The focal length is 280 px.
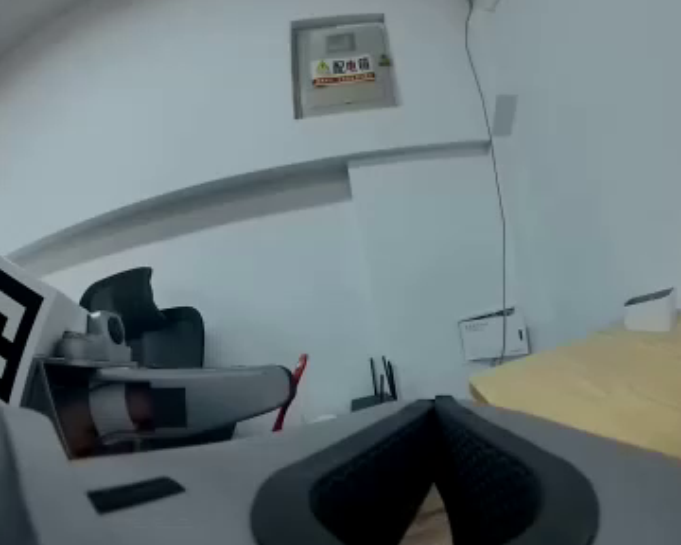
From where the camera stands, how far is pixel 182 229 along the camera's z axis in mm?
1362

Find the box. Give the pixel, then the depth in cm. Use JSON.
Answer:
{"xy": [651, 309], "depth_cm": 37.3}

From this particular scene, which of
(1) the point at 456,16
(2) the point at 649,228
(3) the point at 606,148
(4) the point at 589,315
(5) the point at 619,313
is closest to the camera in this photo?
(2) the point at 649,228

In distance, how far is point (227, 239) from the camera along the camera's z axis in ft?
4.389

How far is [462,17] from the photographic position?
105.3 cm

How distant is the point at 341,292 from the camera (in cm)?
129.4

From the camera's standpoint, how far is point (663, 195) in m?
0.394

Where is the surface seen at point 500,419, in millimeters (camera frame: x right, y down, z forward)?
(50, 51, 80)

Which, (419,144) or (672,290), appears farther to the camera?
(419,144)

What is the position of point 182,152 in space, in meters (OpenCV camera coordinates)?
(-0.718, -0.504, 1.219)

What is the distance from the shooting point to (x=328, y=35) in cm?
117.7

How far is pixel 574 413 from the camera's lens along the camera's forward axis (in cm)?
28.9

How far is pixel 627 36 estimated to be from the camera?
0.349 m

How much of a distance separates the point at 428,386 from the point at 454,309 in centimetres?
37.1

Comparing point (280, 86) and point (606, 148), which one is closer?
point (606, 148)

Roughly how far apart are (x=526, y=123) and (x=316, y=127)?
879 mm

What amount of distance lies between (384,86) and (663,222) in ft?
3.963

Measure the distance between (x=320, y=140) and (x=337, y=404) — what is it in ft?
3.788
